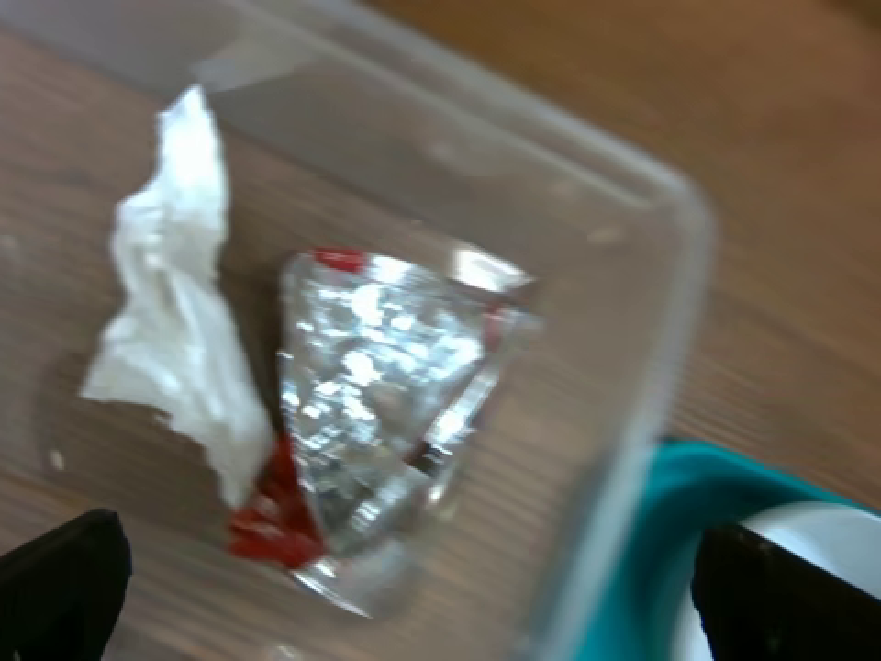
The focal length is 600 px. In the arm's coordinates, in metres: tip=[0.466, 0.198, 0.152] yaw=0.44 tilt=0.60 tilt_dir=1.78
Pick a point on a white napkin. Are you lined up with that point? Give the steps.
White napkin: at (167, 366)
Spot straight below the gripper: (359, 473)
Gap right in the picture ≈ -0.067 m
Gap up in the picture ≈ 0.035 m
Picture right, in the arm's axes = (cos(yaw), sin(yaw)) = (cos(0.44), sin(0.44)) = (0.905, 0.426)
Picture up, in the arm's axes = (-sin(yaw), cos(yaw)) = (-0.426, 0.905)
Move = gap right × picture right + gap up × picture up = -0.067 × (0.905, 0.426) + 0.035 × (-0.426, 0.905) = (-0.076, 0.003) m
Goal = tip + move = (0.466, 0.198) + (-0.076, 0.003) = (0.390, 0.201) m
Length of the move = √((-0.076)² + 0.003²) = 0.076 m
Lined up (within 0.02 m)? 0.076 ≥ 0.02, so no
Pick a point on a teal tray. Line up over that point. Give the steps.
Teal tray: at (711, 487)
Spot straight below the gripper: (359, 473)
Gap right in the picture ≈ 0.155 m
Gap up in the picture ≈ -0.011 m
Picture right, in the arm's axes = (cos(yaw), sin(yaw)) = (cos(0.44), sin(0.44)) = (0.905, 0.426)
Picture up, in the arm's axes = (-sin(yaw), cos(yaw)) = (-0.426, 0.905)
Move = gap right × picture right + gap up × picture up = 0.155 × (0.905, 0.426) + (-0.011) × (-0.426, 0.905) = (0.145, 0.056) m
Goal = tip + move = (0.466, 0.198) + (0.145, 0.056) = (0.611, 0.254) m
Length of the move = √(0.145² + 0.056²) = 0.155 m
Lined up before moving (within 0.02 m)? 0.155 ≥ 0.02, so no
